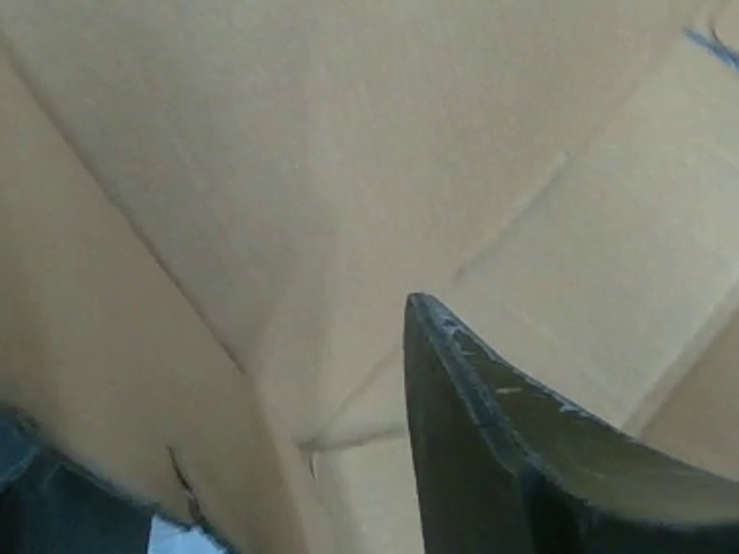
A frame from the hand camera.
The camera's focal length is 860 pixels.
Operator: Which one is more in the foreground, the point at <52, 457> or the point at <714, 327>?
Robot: The point at <52, 457>
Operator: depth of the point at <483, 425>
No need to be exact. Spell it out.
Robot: Ninety-three millimetres
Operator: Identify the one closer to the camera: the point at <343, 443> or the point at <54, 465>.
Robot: The point at <54, 465>
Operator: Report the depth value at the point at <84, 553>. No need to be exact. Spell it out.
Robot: Eighty-eight millimetres
